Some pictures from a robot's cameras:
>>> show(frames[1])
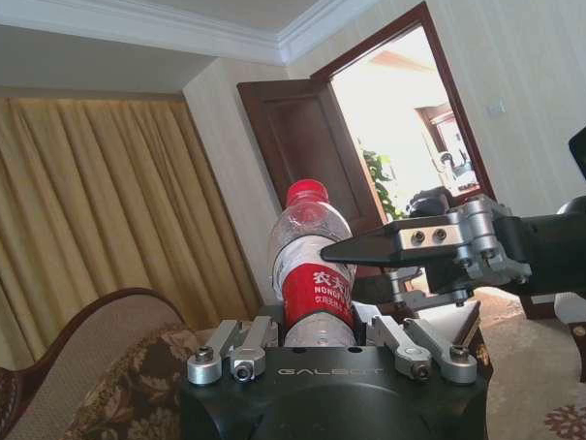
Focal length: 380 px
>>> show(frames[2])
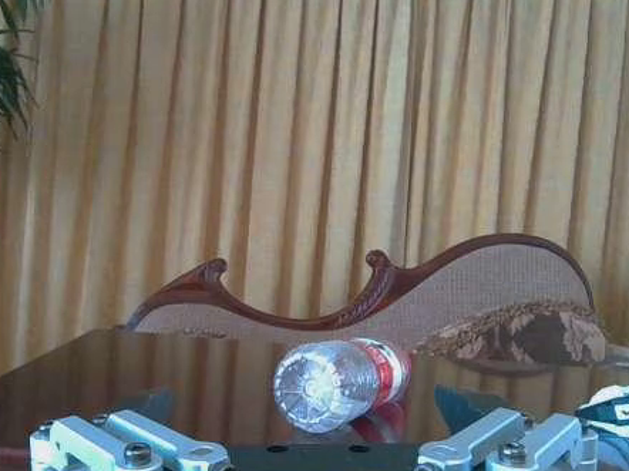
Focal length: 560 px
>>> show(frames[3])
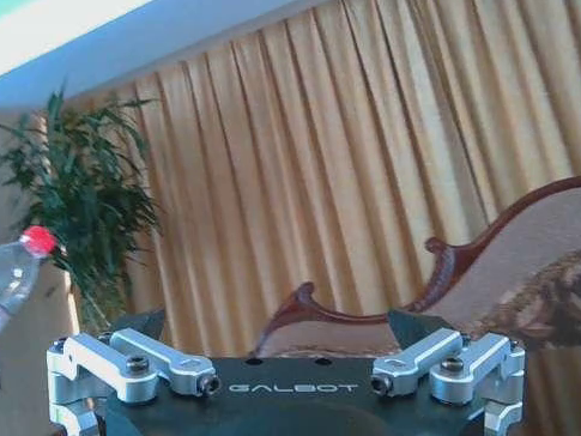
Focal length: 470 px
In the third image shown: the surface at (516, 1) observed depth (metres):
2.37
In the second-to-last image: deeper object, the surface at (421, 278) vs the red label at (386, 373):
surface at (421, 278)
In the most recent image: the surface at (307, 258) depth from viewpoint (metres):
2.64
